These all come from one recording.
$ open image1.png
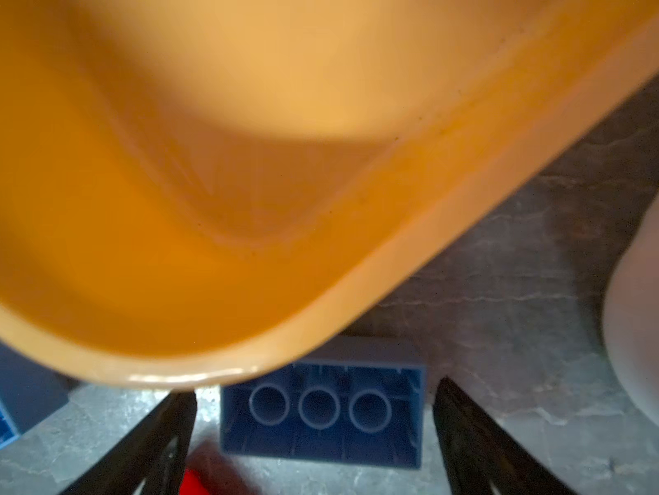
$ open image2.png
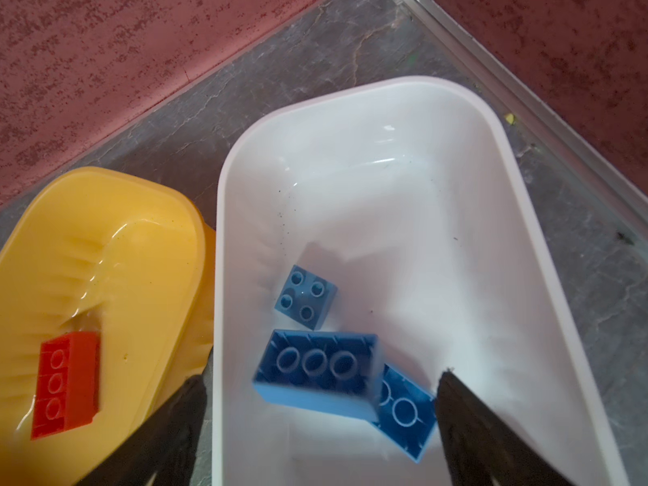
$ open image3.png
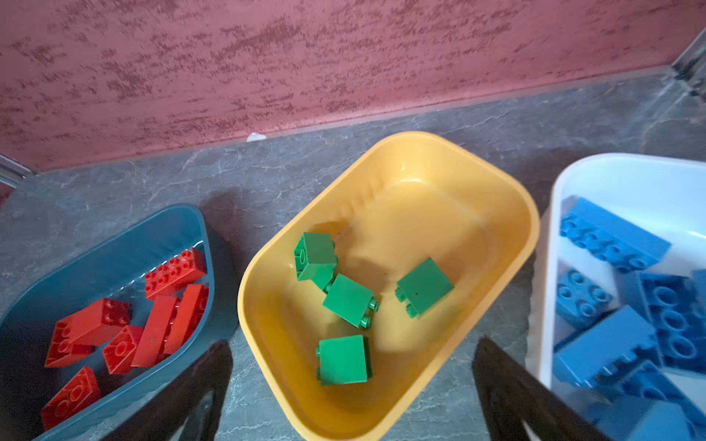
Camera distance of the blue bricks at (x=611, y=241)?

Roughly 20.5 centimetres

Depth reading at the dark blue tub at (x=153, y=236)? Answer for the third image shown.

Roughly 30.1 centimetres

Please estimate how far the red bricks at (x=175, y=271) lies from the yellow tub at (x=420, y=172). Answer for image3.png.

Roughly 30.6 centimetres

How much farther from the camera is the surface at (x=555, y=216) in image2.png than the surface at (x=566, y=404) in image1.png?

7.7 centimetres

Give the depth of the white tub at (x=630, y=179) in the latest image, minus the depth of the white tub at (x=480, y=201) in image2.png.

4.1 centimetres

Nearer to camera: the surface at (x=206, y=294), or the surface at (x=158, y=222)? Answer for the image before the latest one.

The surface at (x=206, y=294)

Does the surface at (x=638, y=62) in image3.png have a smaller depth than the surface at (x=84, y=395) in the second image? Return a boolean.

False

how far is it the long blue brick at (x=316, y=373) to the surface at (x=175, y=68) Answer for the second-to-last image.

Roughly 33.9 centimetres

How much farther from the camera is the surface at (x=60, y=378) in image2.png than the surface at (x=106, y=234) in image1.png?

13.6 centimetres

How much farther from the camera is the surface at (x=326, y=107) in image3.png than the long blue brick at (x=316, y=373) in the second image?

26.1 centimetres

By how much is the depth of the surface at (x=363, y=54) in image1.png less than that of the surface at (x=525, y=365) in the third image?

10.6 centimetres

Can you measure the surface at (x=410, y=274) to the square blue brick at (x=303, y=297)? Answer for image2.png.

Roughly 7.6 centimetres

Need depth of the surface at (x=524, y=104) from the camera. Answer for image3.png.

Roughly 32.4 centimetres

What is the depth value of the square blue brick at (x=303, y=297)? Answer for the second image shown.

Roughly 18.4 centimetres

